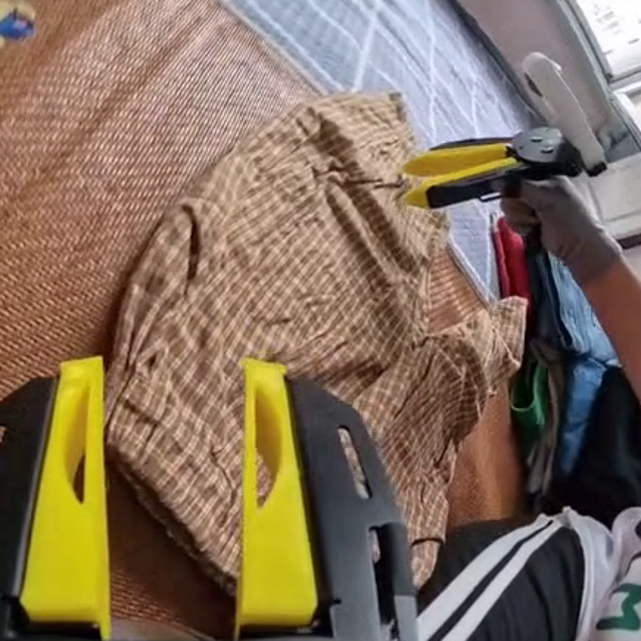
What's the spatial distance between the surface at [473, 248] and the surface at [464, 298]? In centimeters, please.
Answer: 13.5 centimeters
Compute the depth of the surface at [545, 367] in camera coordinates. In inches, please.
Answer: 31.4 inches
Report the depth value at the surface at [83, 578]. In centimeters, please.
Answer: 5.2 centimeters
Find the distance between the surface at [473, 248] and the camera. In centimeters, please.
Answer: 75.6 centimeters
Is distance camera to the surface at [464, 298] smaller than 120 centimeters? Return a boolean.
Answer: True
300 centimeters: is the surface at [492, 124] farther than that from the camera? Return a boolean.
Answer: False
